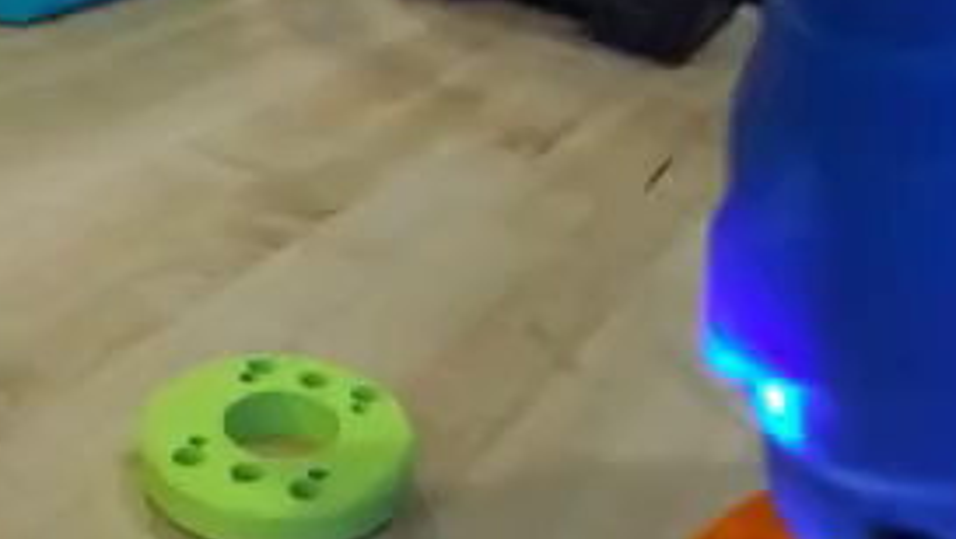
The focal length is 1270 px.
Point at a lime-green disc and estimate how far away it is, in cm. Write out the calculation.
Pixel: (274, 435)
Edges: (141, 453), (411, 453)
Size in pixels = 411 - 141 = 270 px
Real size ~ 8.4 cm
Distance = focal length * real size / size in pixels = 1270 * 8.4 / 270 = 39.5 cm
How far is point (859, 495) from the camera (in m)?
0.119
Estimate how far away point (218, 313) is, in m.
0.502
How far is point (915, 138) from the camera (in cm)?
10.0
